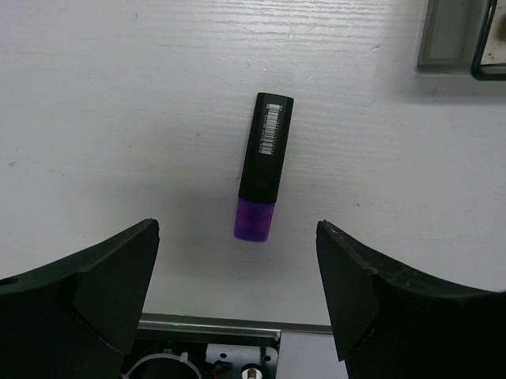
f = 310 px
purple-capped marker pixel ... (262, 167)
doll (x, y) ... No doll in this image
